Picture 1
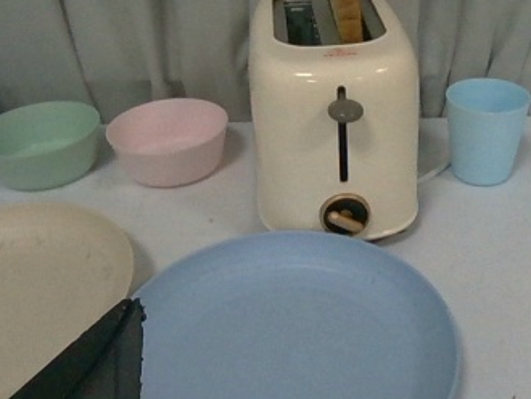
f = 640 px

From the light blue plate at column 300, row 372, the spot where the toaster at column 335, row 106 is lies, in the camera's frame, 23 millimeters right, 173 millimeters up and 33 millimeters forward.
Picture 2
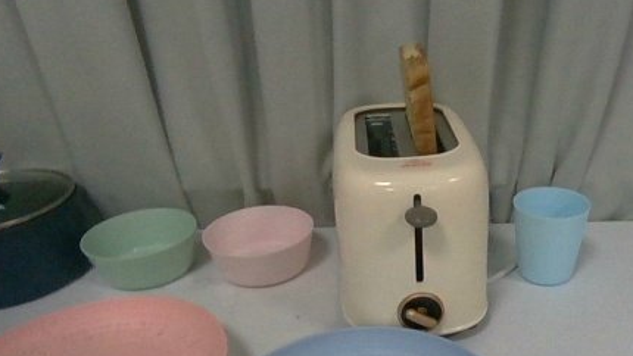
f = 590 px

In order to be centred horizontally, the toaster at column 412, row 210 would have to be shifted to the left.
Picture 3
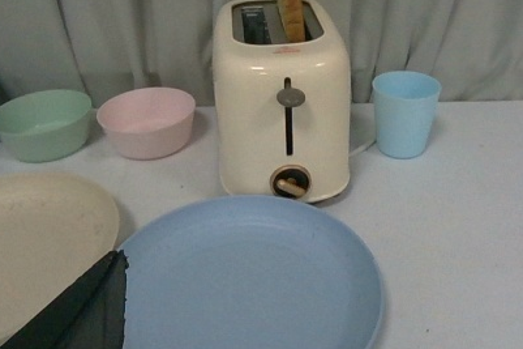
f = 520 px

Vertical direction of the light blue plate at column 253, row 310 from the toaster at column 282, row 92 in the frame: down
